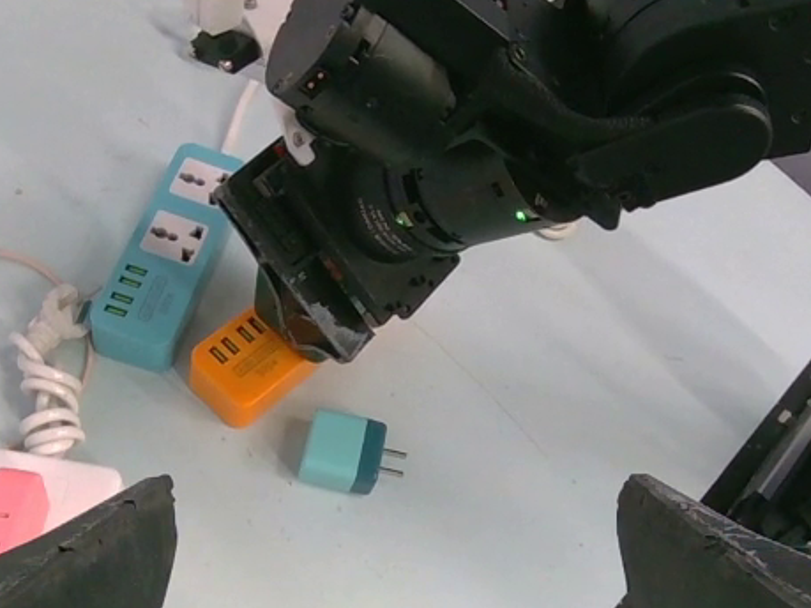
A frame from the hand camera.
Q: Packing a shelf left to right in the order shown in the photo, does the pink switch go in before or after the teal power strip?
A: before
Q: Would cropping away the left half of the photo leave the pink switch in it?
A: no
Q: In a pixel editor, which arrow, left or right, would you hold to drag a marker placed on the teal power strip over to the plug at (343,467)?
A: right
